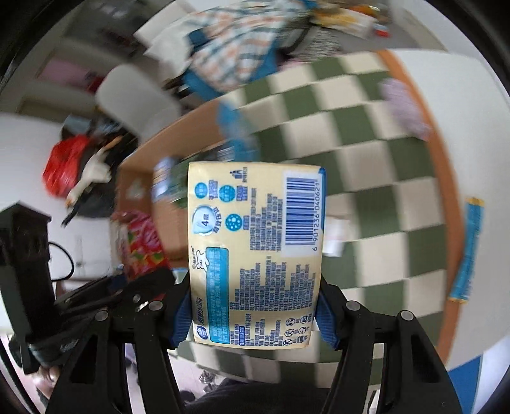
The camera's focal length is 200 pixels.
Would you mind estimating how wide the yellow tissue pack seen at 255,252 is, in centimetres?
5.7
Where along the depth axis is the yellow tissue pack seen at 255,252, counting from the camera, in centimetres?
7.9
